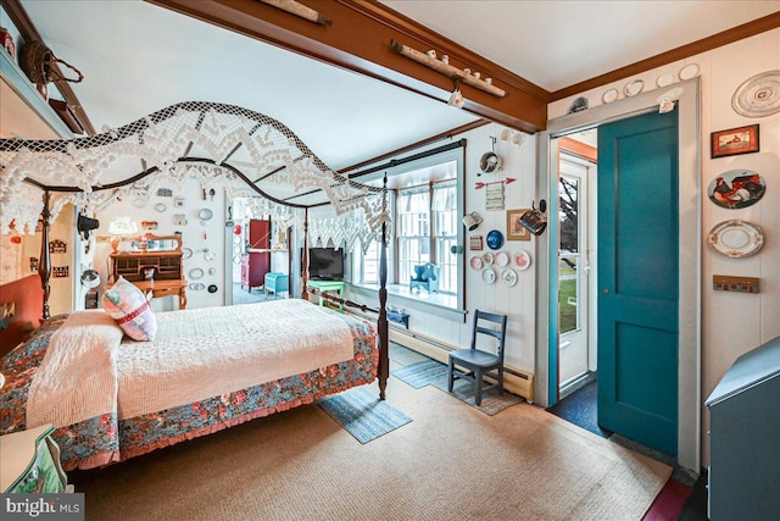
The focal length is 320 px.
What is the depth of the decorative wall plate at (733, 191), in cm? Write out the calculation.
Endpoints: (707, 189), (766, 189)
Physical span ~ 32.0 cm
Span in the image = 766 - 707 = 59 px
Distance = focal length * physical span / span in the image = 320 * 32.0 / 59 = 173.6 cm
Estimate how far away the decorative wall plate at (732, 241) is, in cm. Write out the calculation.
Endpoints: (707, 239), (764, 239)
Physical span ~ 31.5 cm
Span in the image = 764 - 707 = 57 px
Distance = focal length * physical span / span in the image = 320 * 31.5 / 57 = 176.8 cm
